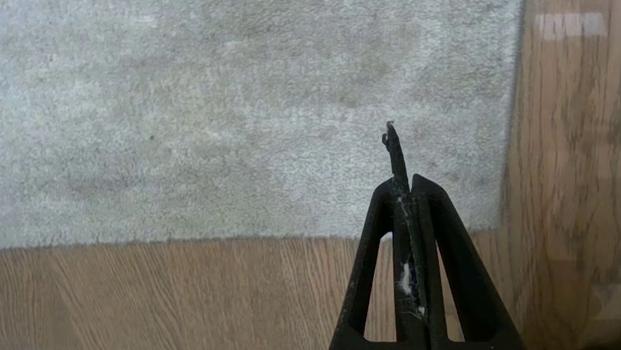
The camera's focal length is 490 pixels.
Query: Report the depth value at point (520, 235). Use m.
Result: Estimated at 0.481 m.
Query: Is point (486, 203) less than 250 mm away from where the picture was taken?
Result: no
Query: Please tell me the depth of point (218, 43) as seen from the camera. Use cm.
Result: It's 44.3 cm away.
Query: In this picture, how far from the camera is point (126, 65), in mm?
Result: Somewhere near 461 mm.
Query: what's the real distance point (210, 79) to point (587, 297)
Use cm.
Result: It's about 45.0 cm.
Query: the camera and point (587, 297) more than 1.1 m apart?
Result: no
